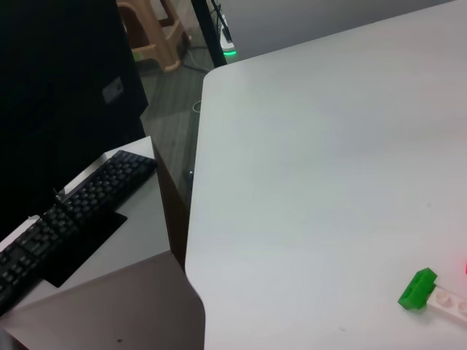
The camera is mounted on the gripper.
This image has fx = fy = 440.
Question: How long is the green block at x=420, y=287, measured along its longest visible side (cm)?
Answer: Estimated 3.4 cm.

Question: I want to know how far the green block at x=420, y=287 is from the black keyboard at x=66, y=226. Answer in cm.
Answer: About 63.8 cm apart.

